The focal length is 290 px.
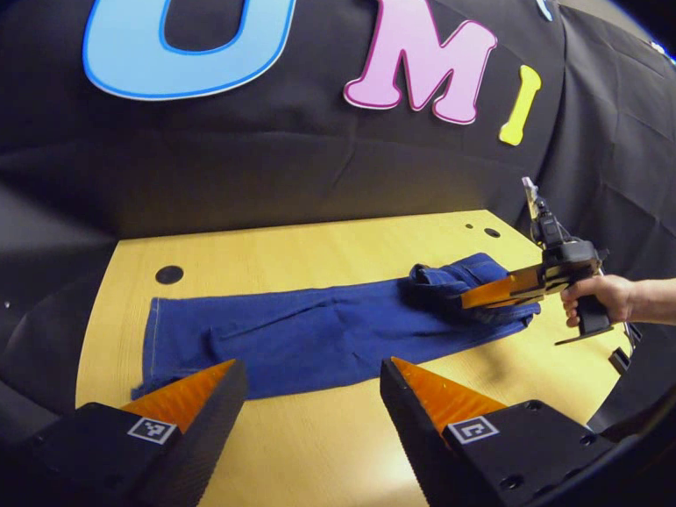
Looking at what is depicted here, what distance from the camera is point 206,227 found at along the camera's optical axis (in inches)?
21.17

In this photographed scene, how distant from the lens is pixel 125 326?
1.117 feet

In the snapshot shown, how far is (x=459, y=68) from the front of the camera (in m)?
0.41

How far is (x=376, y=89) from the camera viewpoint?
39.9 cm

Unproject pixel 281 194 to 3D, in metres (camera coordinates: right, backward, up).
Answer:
(-0.110, -0.532, 0.132)

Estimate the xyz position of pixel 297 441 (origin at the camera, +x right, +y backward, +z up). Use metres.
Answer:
(-0.040, -0.259, -0.254)

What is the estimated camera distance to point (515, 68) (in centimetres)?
43.8

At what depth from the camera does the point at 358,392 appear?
32.7cm

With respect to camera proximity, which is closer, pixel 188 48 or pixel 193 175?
pixel 188 48

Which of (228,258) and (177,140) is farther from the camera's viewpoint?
(228,258)

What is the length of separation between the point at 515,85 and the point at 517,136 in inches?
7.00

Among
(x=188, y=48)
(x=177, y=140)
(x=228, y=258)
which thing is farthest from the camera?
(x=228, y=258)

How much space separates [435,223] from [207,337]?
0.63 meters

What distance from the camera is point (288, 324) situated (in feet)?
1.33

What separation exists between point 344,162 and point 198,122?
0.28 metres

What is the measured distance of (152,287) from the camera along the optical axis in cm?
42.0

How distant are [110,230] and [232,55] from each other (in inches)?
17.75

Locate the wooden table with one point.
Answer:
[313, 460]
